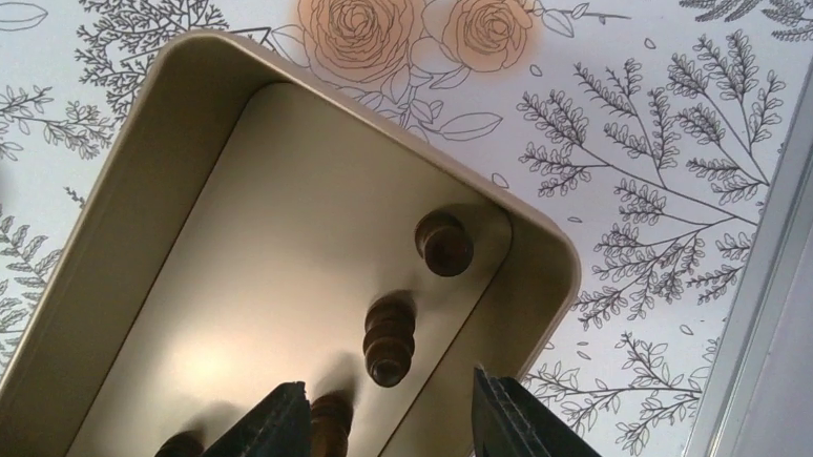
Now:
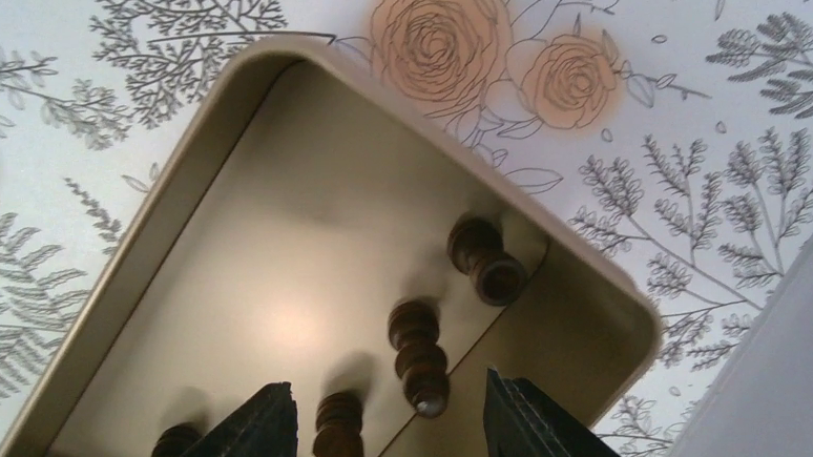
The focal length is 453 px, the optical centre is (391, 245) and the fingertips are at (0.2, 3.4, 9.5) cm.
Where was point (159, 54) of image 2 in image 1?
[129, 69]
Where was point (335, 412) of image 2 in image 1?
[322, 413]
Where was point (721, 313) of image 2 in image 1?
[711, 234]
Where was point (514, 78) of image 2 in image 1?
[433, 34]
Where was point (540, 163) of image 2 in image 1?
[476, 107]
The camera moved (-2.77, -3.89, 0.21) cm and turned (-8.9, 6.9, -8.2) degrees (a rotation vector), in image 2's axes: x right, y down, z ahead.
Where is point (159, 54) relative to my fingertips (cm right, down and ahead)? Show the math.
Same point in image 1: (129, 69)
Lens distortion: small
Corrected for the turn = (129, 69) rotated by (8.9, -6.9, 8.2) degrees = (61, -85)
Disparity in y = -85 - 54 = -139 px
Pixels from centre = -85 - 245 = -330 px
Depth = (focal length · move down - pixels from centre · move ahead) / disparity = (453 · (-3.89) - (-330) · 0.21) / (-139) = (-1762.17 - (-69.3)) / (-139) = -1692.87 / (-139) = 12.2 cm
Right of the camera = (x - centre x) · depth / focal length = (159 - 391) · 12.2 / 453 = -6.2 cm
Down from the camera = (y - centre y) · depth / focal length = (54 - 245) · 12.2 / 453 = -5.1 cm
From the fingertips = (right, down, depth) - fingertips = (-6.2, -5.1, 12.2) - (0.2, 3.4, 9.5) = (-6.4, -8.5, 2.7) cm
Is that point where the fingertips would close? no
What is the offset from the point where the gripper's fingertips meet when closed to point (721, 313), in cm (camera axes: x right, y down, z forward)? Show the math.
Same point in image 1: (711, 234)
Lens distortion: small
Corrected for the turn = (711, 234) rotated by (8.9, -6.9, 8.2) degrees = (641, 206)
Disparity in y = 206 - 313 = -107 px
Pixels from centre = 206 - 245 = -39 px
Depth = (focal length · move down - pixels from centre · move ahead) / disparity = (453 · (-3.89) - (-39) · 0.21) / (-107) = (-1762.17 - (-8.19)) / (-107) = -1753.98 / (-107) = 16.4 cm
Right of the camera ≈ 12.1 cm
Down from the camera ≈ 2.5 cm
From the fingertips = (right, down, depth) - fingertips = (12.1, 2.5, 16.4) - (0.2, 3.4, 9.5) = (11.9, -0.9, 6.9) cm
Is that point where the fingertips would close? no
